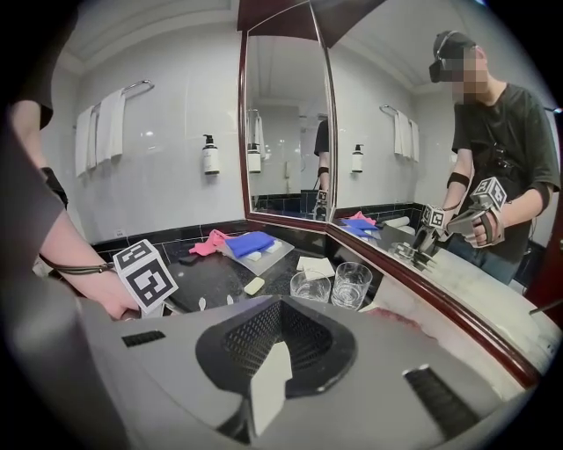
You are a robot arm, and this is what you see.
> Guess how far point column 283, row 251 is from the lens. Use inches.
Somewhere near 18.1 inches.
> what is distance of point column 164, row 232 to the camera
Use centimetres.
Looks like 53.5 centimetres.
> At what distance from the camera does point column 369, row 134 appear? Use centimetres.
67.6 centimetres.
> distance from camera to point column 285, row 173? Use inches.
Around 67.2 inches.
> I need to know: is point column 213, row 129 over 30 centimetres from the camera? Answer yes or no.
Yes.
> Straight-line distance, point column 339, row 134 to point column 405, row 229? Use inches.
Looks like 39.9 inches.
